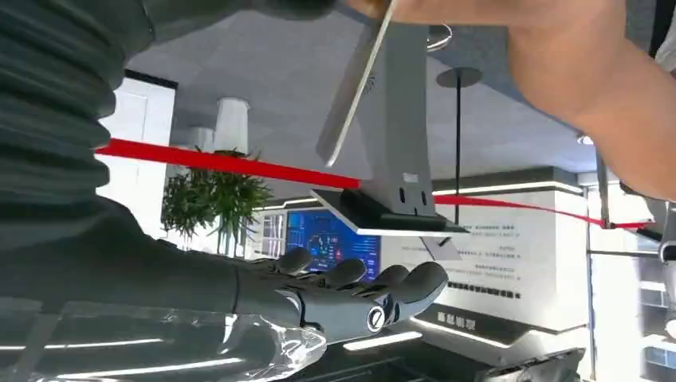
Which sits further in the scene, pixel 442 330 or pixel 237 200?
pixel 442 330

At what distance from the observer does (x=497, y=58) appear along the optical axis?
204.0cm

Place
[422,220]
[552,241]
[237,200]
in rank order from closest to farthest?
[422,220]
[237,200]
[552,241]

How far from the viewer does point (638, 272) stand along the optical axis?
4.231 meters

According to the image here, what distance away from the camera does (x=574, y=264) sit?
4.472m

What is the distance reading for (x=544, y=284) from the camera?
4353mm

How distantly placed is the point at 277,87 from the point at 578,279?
4.496 meters

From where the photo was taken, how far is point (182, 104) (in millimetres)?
2924

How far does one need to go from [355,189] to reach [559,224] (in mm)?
4237

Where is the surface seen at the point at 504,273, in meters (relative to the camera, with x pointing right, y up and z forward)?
(2.300, -1.113, 4.771)

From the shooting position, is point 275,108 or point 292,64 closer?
point 292,64

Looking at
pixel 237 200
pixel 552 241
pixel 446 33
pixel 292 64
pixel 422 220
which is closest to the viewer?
pixel 422 220

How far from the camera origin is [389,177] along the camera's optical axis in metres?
1.084

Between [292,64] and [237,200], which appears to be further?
[237,200]

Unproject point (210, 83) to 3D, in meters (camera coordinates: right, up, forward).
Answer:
(-0.940, 0.807, 2.524)

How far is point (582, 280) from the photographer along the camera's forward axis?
450.7 cm

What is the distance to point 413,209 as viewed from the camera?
1.110m

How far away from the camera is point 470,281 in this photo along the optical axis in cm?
512.2

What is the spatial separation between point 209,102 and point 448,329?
181.43 inches

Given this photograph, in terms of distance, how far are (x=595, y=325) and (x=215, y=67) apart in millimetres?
5307

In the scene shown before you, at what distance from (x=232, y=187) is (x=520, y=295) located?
399.4cm

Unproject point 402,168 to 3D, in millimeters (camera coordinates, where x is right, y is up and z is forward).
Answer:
(206, 82, 1124)

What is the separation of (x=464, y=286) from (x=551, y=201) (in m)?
1.716
